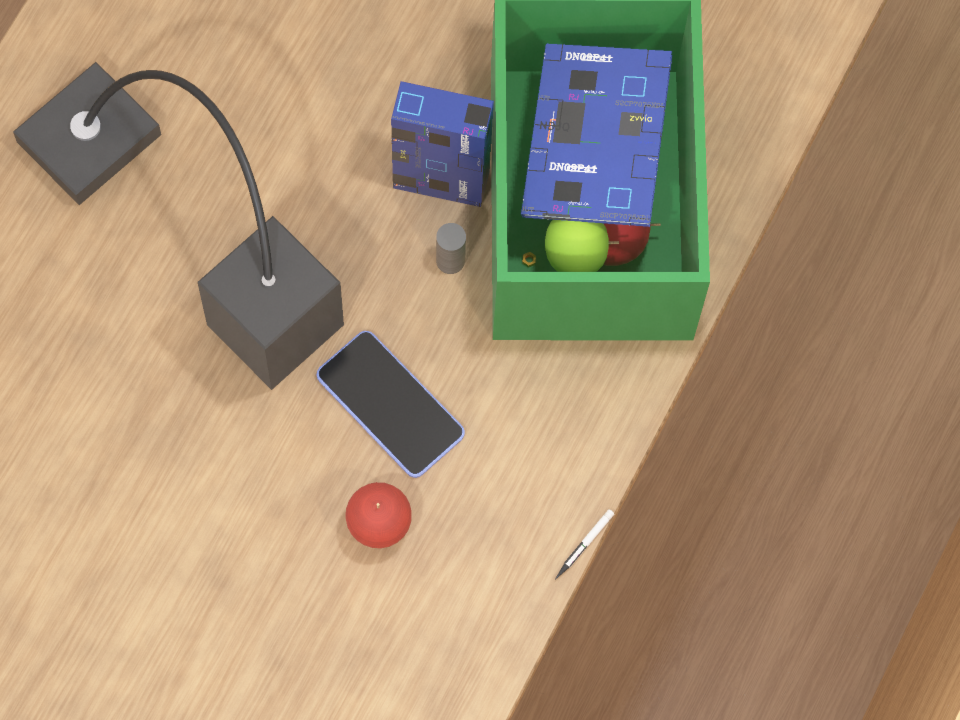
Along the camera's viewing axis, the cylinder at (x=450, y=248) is 2.7 m out.
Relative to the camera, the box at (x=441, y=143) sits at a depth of 2.7 m.
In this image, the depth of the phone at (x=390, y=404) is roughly 2.8 m.
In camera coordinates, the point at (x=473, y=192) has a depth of 2.8 m.
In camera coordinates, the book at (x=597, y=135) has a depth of 2.7 m.
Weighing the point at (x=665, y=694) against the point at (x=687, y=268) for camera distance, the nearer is the point at (x=687, y=268).
